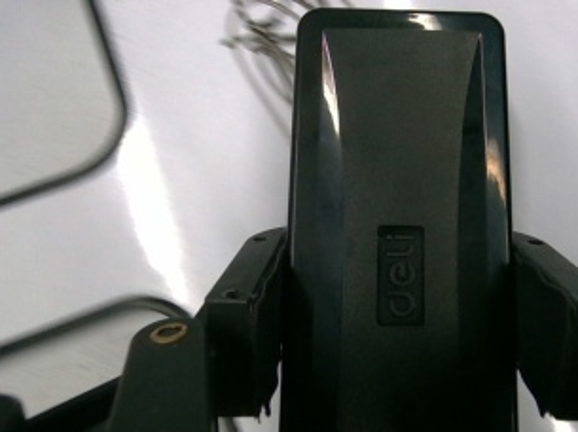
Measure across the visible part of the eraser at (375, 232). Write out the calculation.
Physical size: about 4.2 cm
Endpoints: (290, 232), (508, 232)
Size in the image = 508 - 290 = 218 px
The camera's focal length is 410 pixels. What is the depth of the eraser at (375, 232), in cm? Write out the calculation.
Depth = focal length * physical size / size in the image = 410 * 4.2 / 218 = 7.9 cm
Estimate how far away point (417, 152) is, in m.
0.081
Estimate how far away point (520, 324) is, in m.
0.076
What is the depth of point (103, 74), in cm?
12.3
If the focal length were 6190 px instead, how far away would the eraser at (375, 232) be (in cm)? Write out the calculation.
Depth = focal length * physical size / size in the image = 6190 * 4.2 / 218 = 119.3 cm
